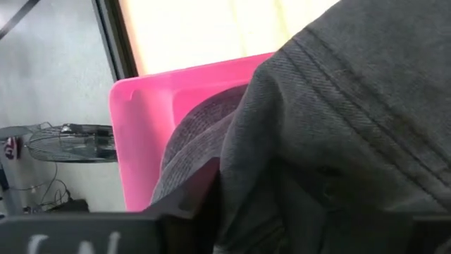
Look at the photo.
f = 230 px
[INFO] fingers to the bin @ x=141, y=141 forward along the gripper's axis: 9.9 cm.
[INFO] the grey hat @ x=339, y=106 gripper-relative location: 2.6 cm right, 3.7 cm up, 2.5 cm back.
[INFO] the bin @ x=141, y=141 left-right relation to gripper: Left.
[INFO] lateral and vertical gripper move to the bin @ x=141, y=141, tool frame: 9.1 cm left, 2.8 cm down.
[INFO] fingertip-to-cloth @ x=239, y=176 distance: 2.6 cm.
